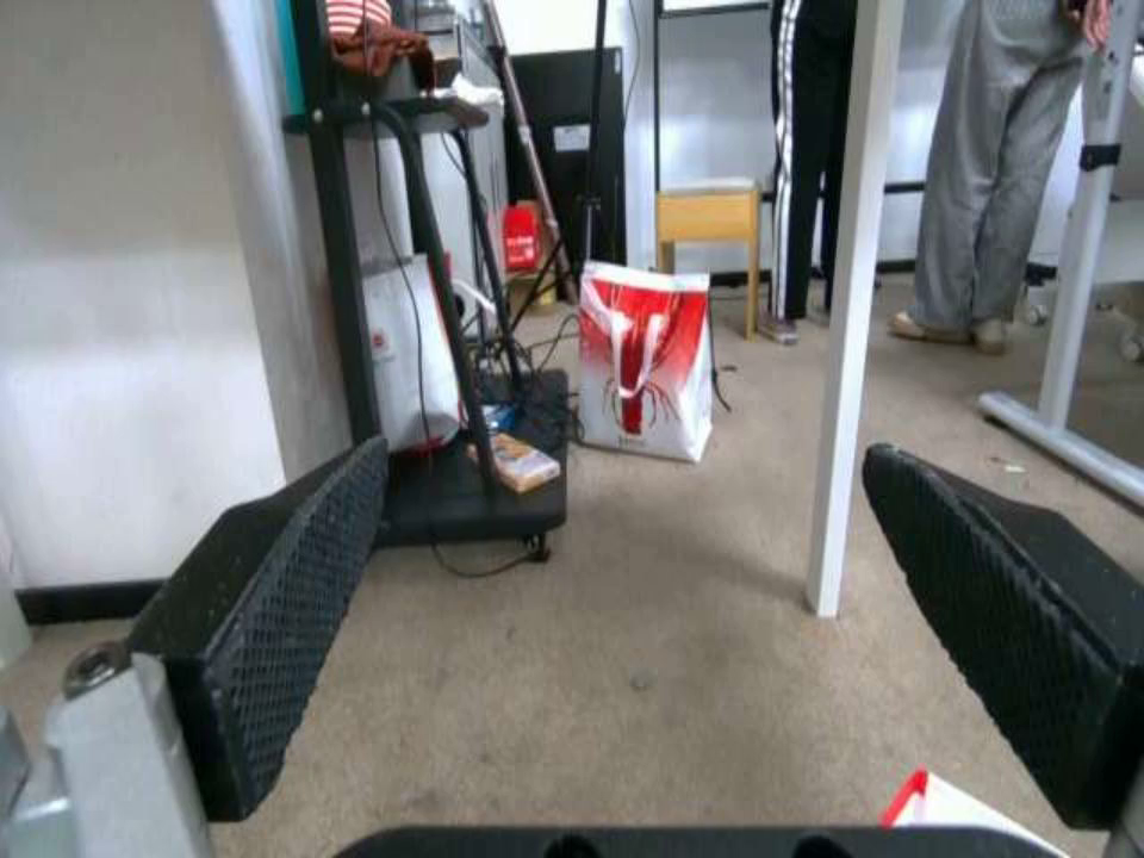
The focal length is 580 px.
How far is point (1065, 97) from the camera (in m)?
1.63
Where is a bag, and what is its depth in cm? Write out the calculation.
Location: (645, 331)
Edges: (580, 362), (710, 362)
Size in pixels = 710 − 580 = 130 px
Real size ≈ 29.0 cm
Depth = focal length × real size ÷ size in pixels = 580 × 29.0 ÷ 130 = 129.4 cm
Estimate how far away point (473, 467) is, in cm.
112.4
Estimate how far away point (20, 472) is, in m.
0.87
